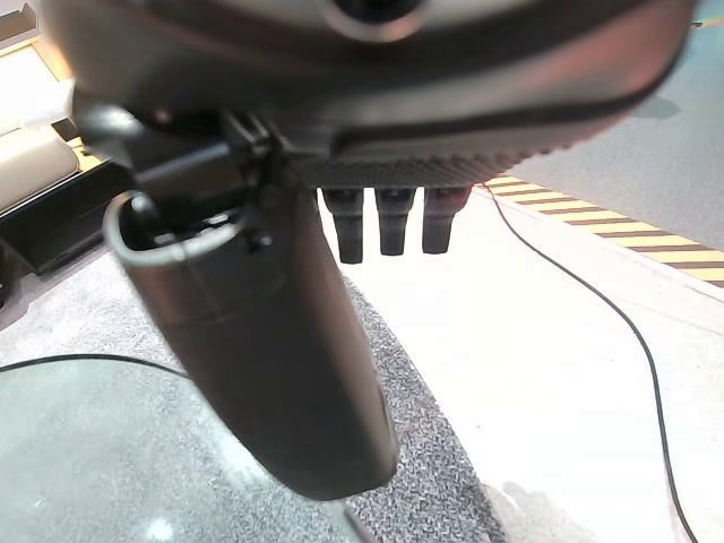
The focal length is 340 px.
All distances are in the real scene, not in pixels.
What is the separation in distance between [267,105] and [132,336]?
2.670 feet

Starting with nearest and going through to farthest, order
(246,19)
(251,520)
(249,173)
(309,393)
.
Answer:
(246,19) < (249,173) < (309,393) < (251,520)

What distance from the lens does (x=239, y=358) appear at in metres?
0.101

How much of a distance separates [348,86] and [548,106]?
40 millimetres

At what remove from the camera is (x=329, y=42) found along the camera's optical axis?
0.199 feet

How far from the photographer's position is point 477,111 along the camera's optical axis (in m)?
0.066

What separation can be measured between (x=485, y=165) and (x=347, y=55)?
0.039 metres

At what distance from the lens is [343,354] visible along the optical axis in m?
0.116

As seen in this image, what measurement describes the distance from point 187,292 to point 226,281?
0.034ft

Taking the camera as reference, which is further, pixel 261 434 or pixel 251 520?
pixel 251 520

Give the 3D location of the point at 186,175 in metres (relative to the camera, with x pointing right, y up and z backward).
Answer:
(-0.040, 0.024, -0.077)

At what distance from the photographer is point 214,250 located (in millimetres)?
84

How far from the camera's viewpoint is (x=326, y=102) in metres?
0.065

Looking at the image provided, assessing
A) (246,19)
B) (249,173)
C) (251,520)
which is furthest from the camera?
(251,520)

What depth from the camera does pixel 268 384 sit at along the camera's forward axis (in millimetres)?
108

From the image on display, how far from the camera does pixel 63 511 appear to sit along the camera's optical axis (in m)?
0.456

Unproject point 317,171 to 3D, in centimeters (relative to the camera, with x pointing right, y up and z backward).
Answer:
(-1.0, 2.5, -7.8)

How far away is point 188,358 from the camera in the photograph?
9.9 centimetres

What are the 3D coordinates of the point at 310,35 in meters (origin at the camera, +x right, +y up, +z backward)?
(-0.009, 0.043, -0.060)

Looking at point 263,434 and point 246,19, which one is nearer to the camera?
point 246,19

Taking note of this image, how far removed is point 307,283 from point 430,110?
53 millimetres

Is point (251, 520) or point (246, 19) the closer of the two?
point (246, 19)
